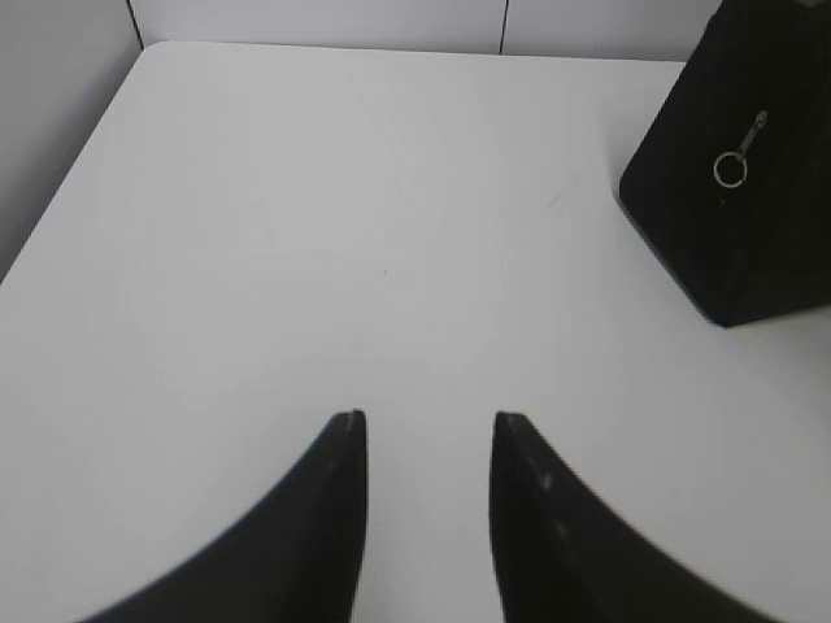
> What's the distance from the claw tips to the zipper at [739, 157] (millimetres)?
About 351 mm.
